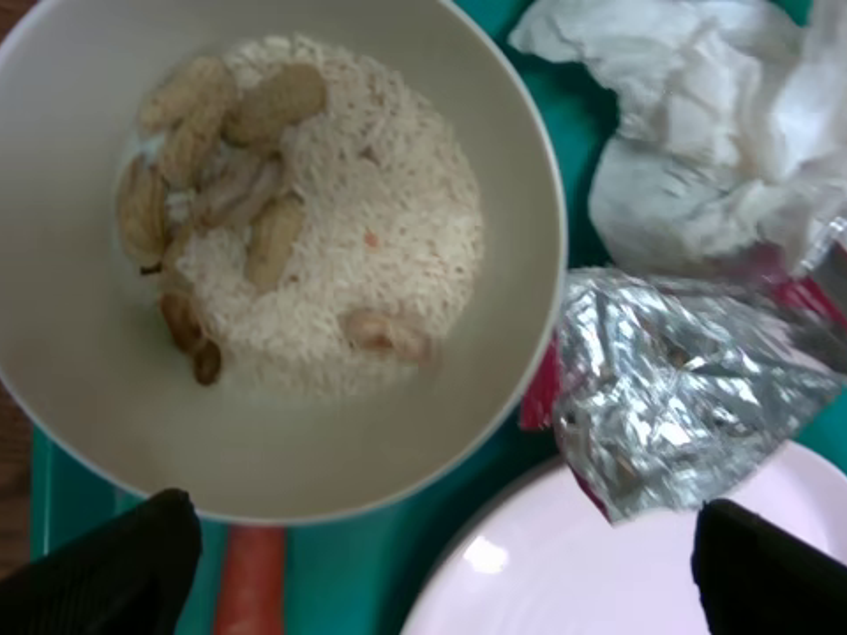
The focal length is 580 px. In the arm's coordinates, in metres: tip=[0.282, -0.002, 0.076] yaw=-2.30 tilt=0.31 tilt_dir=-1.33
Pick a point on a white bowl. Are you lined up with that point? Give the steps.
White bowl: at (276, 459)
Going straight down, the gripper lands at: (402, 398)
Error right in the picture: about -0.033 m
Error up in the picture: about -0.014 m
Picture right, in the arm's axes = (cos(yaw), sin(yaw)) = (cos(-2.30), sin(-2.30)) = (-0.666, -0.746)
Picture up, in the arm's axes = (-sin(yaw), cos(yaw)) = (0.746, -0.666)
Move = error right * picture right + error up * picture up = -0.033 * (-0.666, -0.746) + (-0.014) * (0.746, -0.666) = (0.012, 0.034) m
Goal = tip + move = (0.282, -0.002) + (0.012, 0.034) = (0.294, 0.032) m
Distance to move = sqrt(0.012^2 + 0.034^2) = 0.036 m
Lined up (within 0.02 m)? 0.036 >= 0.02, so no
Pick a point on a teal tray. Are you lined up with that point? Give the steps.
Teal tray: at (362, 558)
Going straight down, the gripper lands at: (402, 398)
Error right in the picture: about -0.011 m
Error up in the picture: about -0.062 m
Picture right, in the arm's axes = (cos(yaw), sin(yaw)) = (cos(-2.30), sin(-2.30)) = (-0.666, -0.746)
Picture up, in the arm's axes = (-sin(yaw), cos(yaw)) = (0.746, -0.666)
Move = error right * picture right + error up * picture up = -0.011 * (-0.666, -0.746) + (-0.062) * (0.746, -0.666) = (-0.039, 0.049) m
Goal = tip + move = (0.282, -0.002) + (-0.039, 0.049) = (0.243, 0.047) m
Distance to move = sqrt((-0.039)^2 + 0.049^2) = 0.063 m
Lined up (within 0.02 m)? 0.063 >= 0.02, so no
